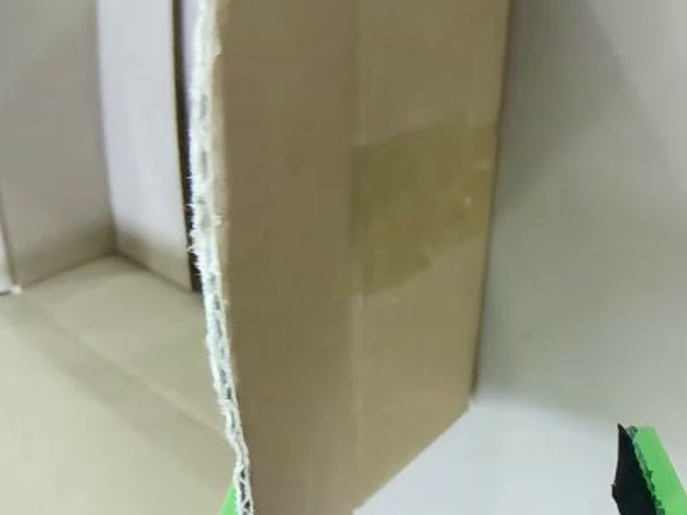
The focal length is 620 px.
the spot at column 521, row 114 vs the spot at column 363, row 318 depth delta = 5.6 centimeters
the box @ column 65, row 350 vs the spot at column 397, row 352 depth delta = 11.5 centimeters
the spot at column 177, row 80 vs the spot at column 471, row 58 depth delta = 17.3 centimeters
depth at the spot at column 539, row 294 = 27.5 centimeters
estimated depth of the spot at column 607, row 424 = 26.8 centimeters
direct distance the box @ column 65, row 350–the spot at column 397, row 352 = 22.0 centimeters
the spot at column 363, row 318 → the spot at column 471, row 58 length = 10.5 centimeters
